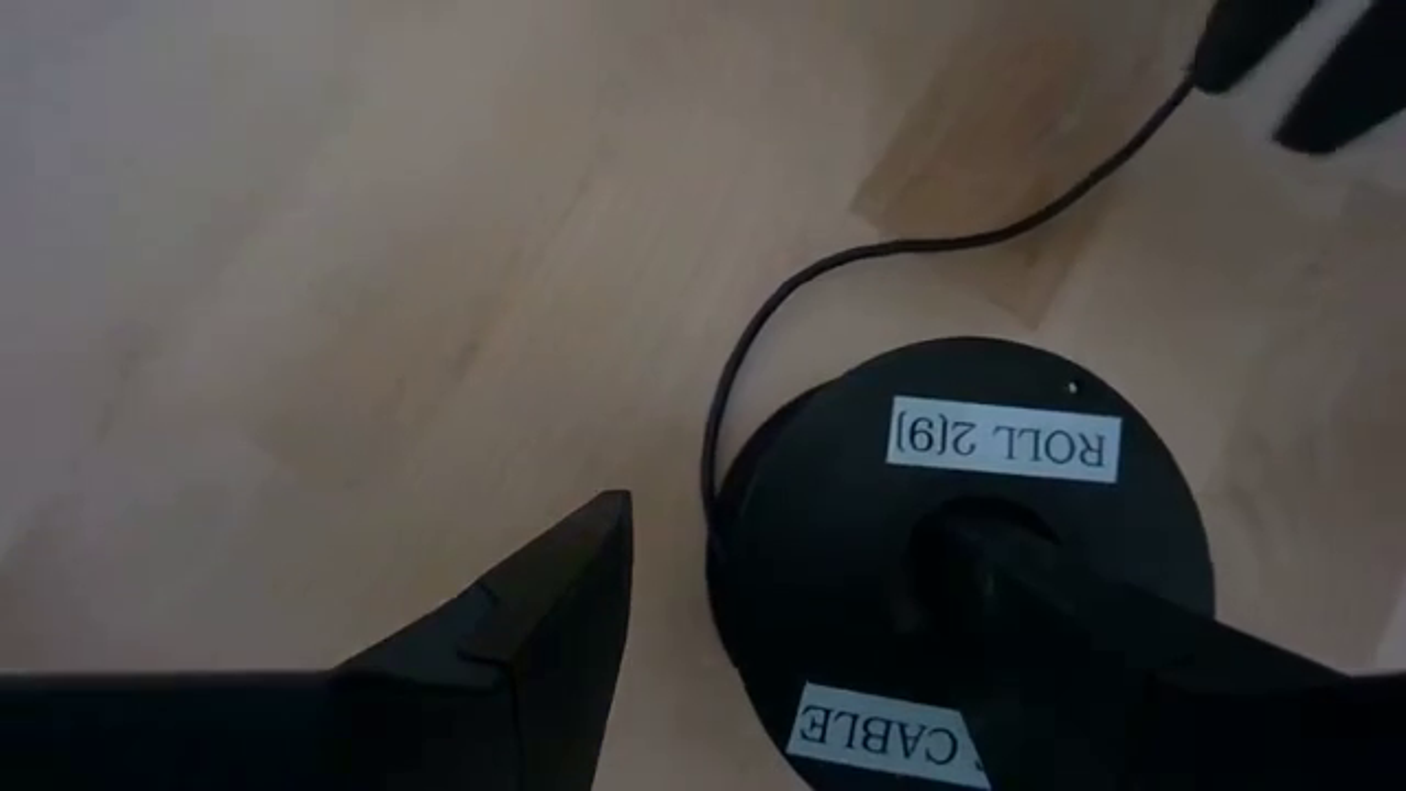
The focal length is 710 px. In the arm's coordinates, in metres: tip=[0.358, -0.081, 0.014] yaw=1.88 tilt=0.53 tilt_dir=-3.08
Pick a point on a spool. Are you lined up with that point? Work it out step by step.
Spool: at (965, 528)
Going straight down, the gripper lands at: (773, 526)
Gap right in the picture ≈ 0.020 m
Gap up in the picture ≈ -0.001 m
Picture right, in the arm's axes = (cos(yaw), sin(yaw)) = (cos(1.88), sin(1.88)) = (-0.304, 0.953)
Picture up, in the arm's axes = (-sin(yaw), cos(yaw)) = (-0.953, -0.304)
Move = gap right × picture right + gap up × picture up = 0.020 × (-0.304, 0.953) + (-0.001) × (-0.953, -0.304) = (-0.005, 0.019) m
Target = tip + move = (0.358, -0.081) + (-0.005, 0.019) = (0.353, -0.062) m
Distance to move = √((-0.005)² + 0.019²) = 0.01965 m
Lined up (within 0.02 m)? 0.01965 < 0.02, so yes
